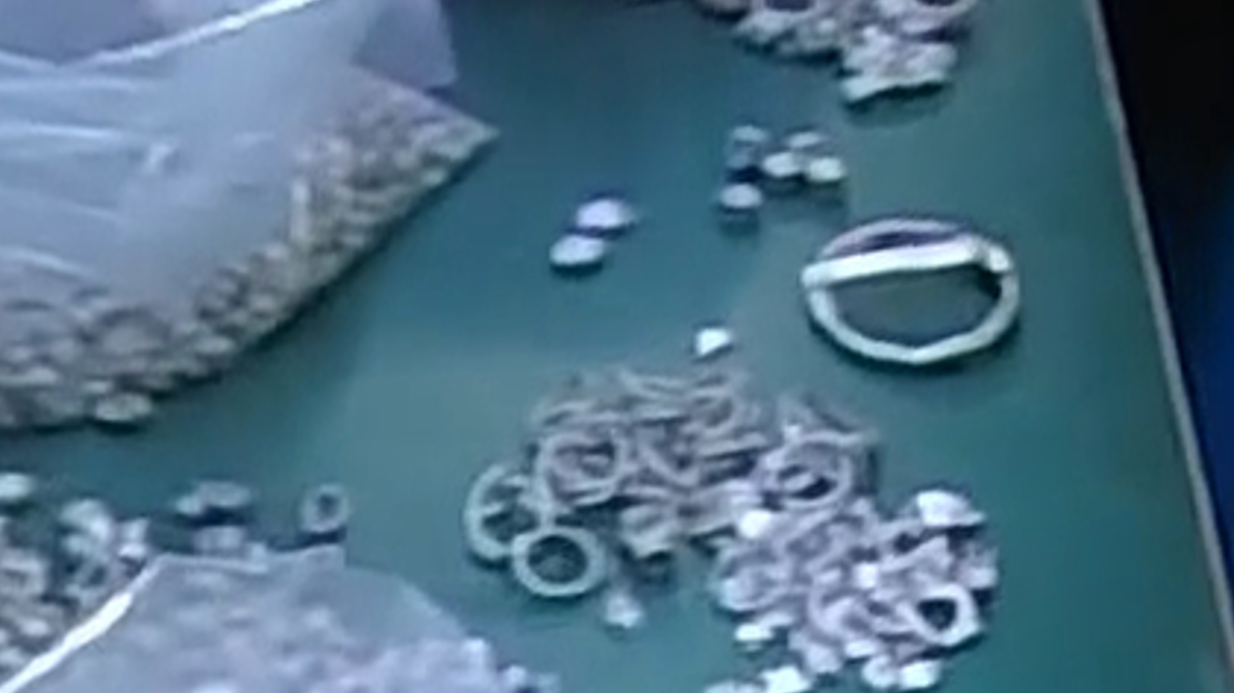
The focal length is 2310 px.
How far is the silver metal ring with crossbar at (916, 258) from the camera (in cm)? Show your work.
Endpoints: (801, 294), (1022, 294)
Actual size ≈ 6.1 cm
Apparent size = 1022 - 801 = 221 px
Distance from the camera = focal length · actual size / apparent size = 2310 · 6.1 / 221 = 63.8 cm
